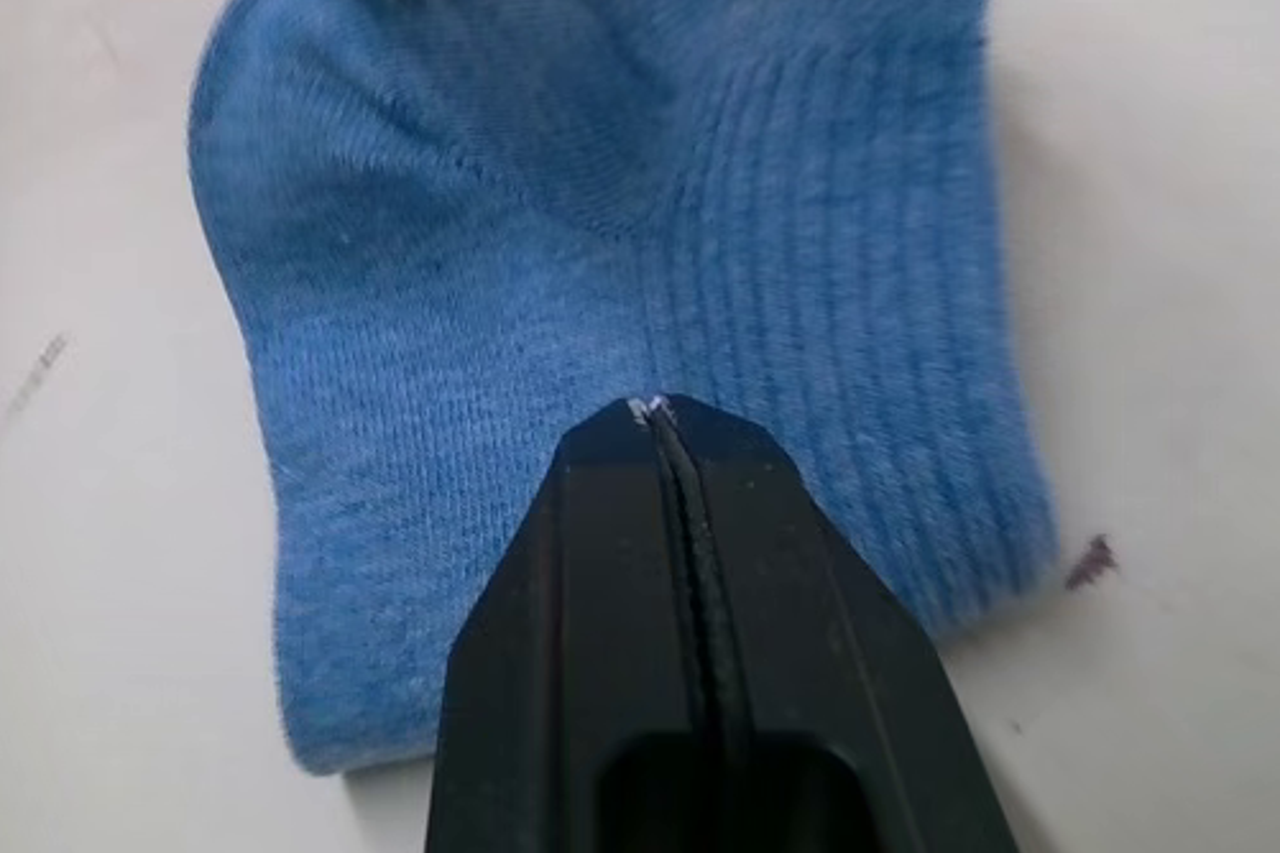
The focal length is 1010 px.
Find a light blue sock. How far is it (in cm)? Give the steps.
Position in the image: (583, 177)
Edges: (248, 347), (996, 220)
Size in the image = √((996 - 248)² + (347 - 220)²) = 759 px
Actual size ≈ 9.1 cm
Distance from the camera = focal length · actual size / size in the image = 1010 · 9.1 / 759 = 12.1 cm
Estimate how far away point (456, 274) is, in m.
0.13
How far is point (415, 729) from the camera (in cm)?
9.8
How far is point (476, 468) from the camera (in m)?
0.11
